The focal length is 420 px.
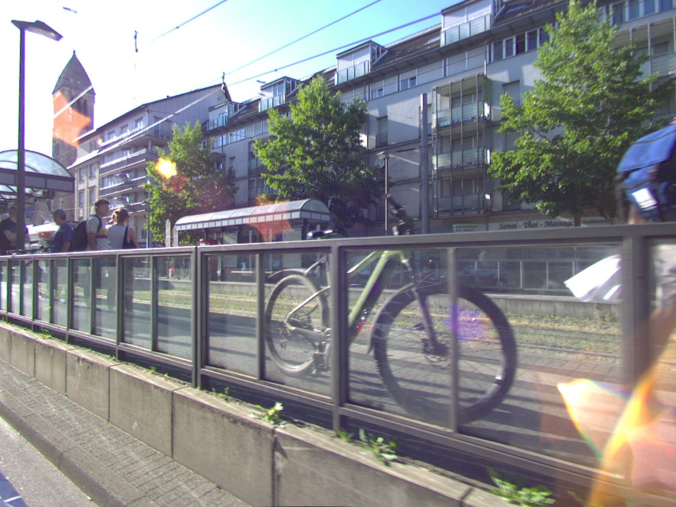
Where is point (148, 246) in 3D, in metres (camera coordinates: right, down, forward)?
(-1.50, -0.05, 3.25)

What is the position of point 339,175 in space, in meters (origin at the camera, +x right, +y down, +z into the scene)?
(0.04, -5.42, 30.22)

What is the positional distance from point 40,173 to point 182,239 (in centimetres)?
783

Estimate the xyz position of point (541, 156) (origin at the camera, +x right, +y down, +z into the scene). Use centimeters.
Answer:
(890, -411, 1906)

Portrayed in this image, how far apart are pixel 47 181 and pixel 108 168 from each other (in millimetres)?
49497

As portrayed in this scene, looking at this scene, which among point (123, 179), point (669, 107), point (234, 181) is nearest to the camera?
point (669, 107)

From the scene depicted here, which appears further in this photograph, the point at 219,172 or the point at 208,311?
the point at 219,172

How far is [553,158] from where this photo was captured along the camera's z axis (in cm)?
1786

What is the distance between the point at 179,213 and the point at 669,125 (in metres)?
37.7

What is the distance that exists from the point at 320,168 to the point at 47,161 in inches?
870

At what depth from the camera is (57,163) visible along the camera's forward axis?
29.5ft

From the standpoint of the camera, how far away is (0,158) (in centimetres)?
907

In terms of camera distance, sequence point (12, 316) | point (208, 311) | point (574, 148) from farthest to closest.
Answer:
1. point (574, 148)
2. point (208, 311)
3. point (12, 316)

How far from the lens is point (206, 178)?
3835 cm

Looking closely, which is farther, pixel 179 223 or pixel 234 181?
pixel 234 181

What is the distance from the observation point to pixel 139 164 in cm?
4651

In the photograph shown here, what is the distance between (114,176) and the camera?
170 feet

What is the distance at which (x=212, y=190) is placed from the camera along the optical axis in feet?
134

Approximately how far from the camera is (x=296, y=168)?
31438mm

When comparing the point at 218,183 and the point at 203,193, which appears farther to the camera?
the point at 203,193

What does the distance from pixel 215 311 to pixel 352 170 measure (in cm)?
2275

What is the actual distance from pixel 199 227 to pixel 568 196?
17412 millimetres

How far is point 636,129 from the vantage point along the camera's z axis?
7.51 feet
